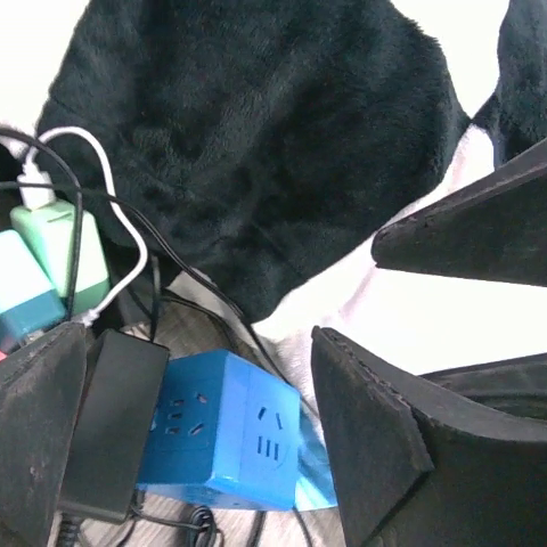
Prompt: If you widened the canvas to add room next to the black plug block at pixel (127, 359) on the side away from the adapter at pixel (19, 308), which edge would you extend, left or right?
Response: Right.

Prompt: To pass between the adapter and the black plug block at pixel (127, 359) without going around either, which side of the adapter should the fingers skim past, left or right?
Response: Right.

